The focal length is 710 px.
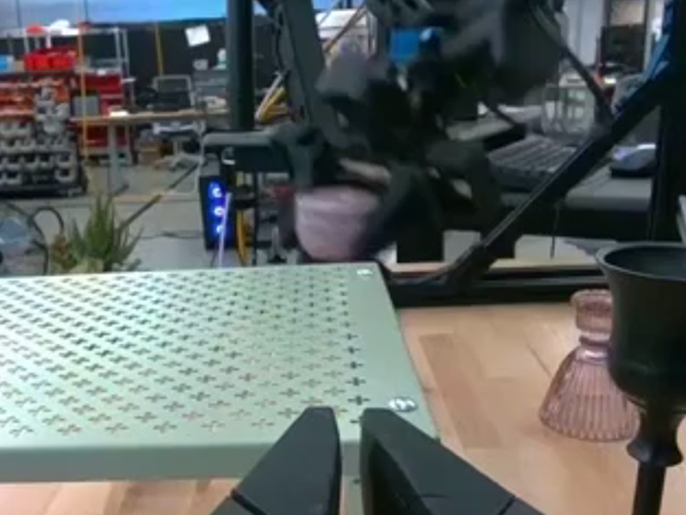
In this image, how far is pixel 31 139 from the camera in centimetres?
389.1

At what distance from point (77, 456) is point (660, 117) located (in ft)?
2.123

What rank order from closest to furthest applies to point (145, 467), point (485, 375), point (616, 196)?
1. point (145, 467)
2. point (485, 375)
3. point (616, 196)

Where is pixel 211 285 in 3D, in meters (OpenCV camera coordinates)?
(-0.069, 0.015, 0.366)

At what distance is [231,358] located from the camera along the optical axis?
0.906 ft

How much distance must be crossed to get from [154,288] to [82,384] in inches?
4.41

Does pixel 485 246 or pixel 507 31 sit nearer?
pixel 507 31

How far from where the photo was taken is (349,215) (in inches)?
26.67

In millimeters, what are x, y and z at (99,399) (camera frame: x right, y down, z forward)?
(-88, 51, 246)

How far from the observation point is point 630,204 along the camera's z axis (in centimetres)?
81.5

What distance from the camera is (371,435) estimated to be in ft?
0.311

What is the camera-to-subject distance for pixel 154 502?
1.452ft

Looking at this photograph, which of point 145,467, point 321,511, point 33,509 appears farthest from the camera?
point 33,509

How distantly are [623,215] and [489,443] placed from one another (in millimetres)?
413

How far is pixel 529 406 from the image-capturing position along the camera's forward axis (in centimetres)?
55.6

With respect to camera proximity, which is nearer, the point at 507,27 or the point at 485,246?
the point at 507,27

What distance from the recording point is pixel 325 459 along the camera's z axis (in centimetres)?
8.4

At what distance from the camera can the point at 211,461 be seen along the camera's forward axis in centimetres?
21.2

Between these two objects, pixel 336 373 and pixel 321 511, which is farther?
pixel 336 373

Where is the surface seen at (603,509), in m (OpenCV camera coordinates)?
(0.158, 0.153, 0.433)

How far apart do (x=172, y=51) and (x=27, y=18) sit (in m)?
0.837

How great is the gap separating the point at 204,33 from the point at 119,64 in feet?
1.696
